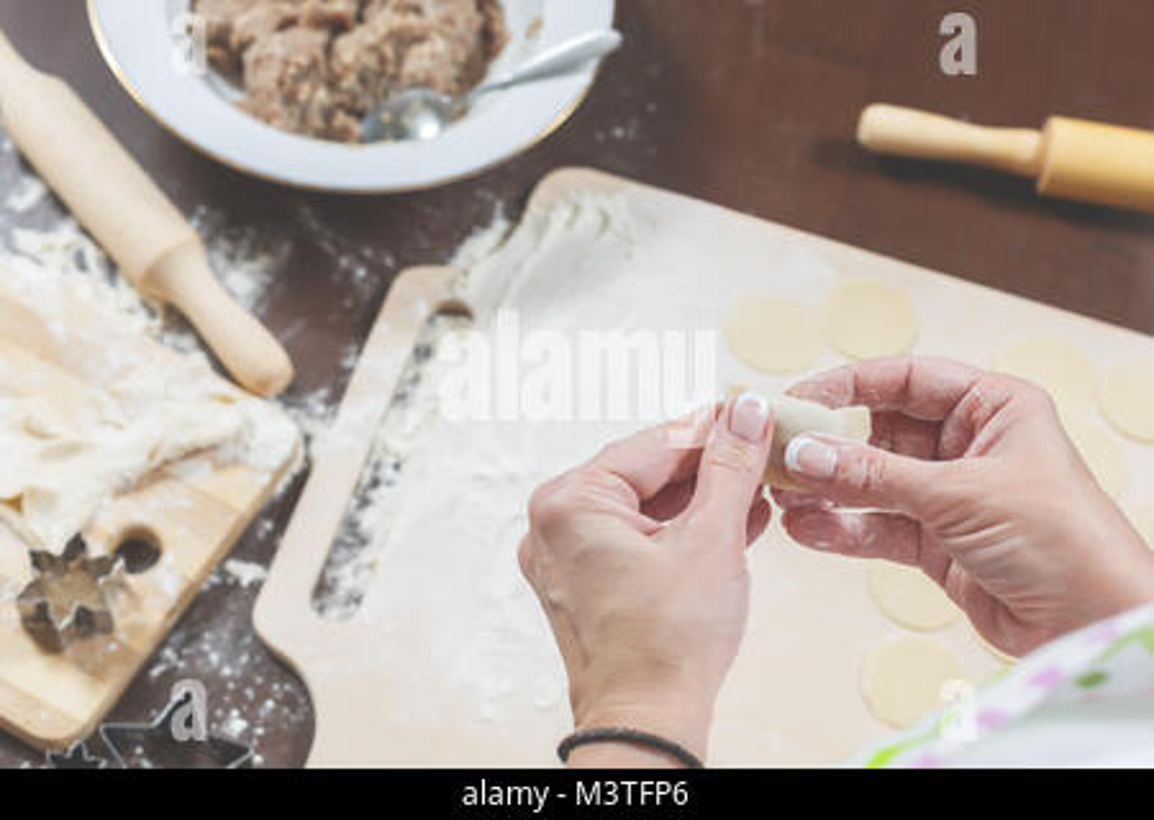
What does the metal cookie cutter at (x=67, y=595) measure across? Roughly is fine.
Around 5 cm across.
